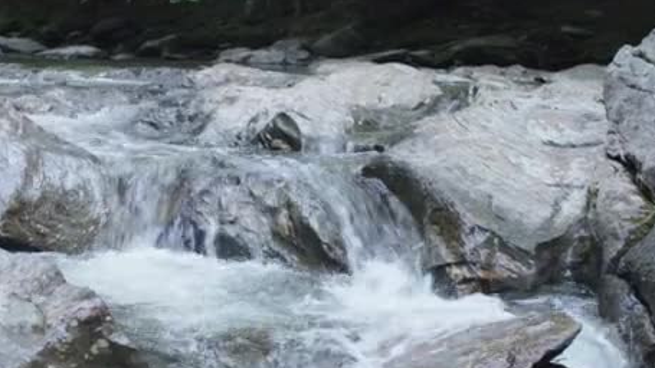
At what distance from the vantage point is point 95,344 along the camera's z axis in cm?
389

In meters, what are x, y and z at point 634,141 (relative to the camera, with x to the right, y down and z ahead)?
(2.13, -0.29, 6.38)

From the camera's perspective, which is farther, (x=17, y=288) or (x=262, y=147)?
(x=262, y=147)

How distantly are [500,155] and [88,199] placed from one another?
2884mm

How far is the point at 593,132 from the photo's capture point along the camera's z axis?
22.1 feet

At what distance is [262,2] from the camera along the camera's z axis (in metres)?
18.7

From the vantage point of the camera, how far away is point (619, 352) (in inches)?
195

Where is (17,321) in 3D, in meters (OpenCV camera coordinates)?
(-1.35, 0.60, 3.90)

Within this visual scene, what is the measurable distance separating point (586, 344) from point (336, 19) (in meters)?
12.8

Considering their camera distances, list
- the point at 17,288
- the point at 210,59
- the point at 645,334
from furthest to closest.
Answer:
the point at 210,59 → the point at 645,334 → the point at 17,288

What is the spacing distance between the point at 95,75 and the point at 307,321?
8325 mm

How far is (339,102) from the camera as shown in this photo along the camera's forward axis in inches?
332

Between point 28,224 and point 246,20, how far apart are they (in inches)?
509

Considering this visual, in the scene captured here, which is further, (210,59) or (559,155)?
(210,59)

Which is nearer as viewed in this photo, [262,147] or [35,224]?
[35,224]

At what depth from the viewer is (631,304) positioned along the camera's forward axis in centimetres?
514

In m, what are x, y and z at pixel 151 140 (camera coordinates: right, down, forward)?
(-1.59, -0.40, 8.14)

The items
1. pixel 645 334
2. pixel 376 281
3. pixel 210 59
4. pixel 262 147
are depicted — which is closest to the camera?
pixel 645 334

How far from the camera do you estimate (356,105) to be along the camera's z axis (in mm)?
8476

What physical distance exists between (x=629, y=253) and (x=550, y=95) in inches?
114

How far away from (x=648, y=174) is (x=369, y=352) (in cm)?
264

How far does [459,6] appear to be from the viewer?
1607 centimetres

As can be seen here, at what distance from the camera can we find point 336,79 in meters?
9.09
